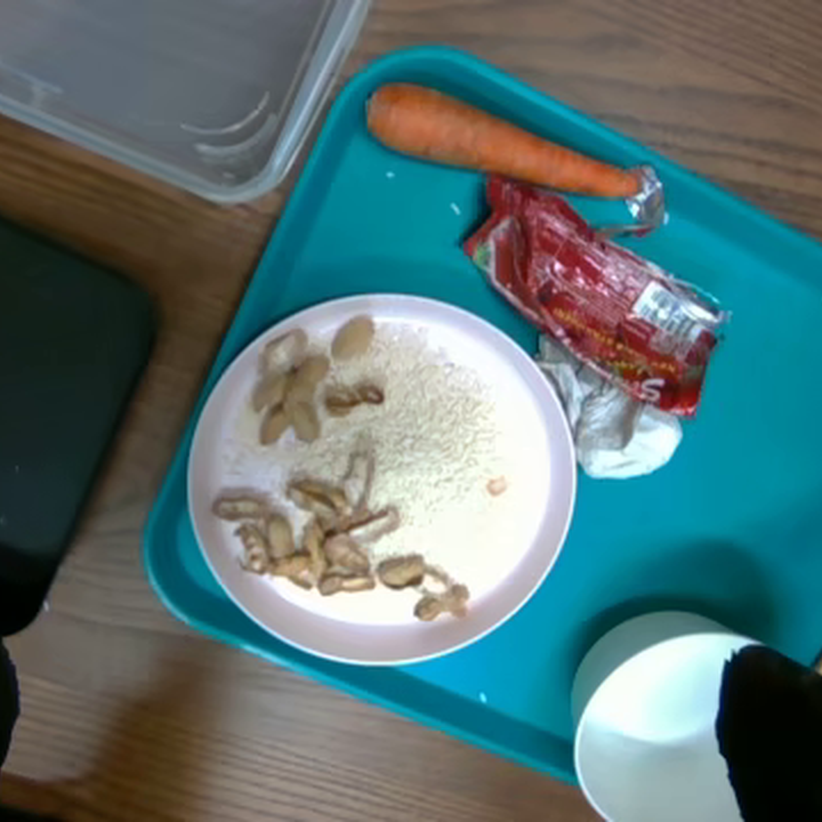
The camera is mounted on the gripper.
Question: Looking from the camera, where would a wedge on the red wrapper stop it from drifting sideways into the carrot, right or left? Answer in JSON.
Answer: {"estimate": "left"}

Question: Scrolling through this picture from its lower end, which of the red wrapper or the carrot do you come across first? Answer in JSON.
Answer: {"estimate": "the red wrapper"}

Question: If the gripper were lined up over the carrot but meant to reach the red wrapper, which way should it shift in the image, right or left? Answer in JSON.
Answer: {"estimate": "right"}

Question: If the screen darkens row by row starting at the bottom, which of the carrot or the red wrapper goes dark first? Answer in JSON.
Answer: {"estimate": "the red wrapper"}

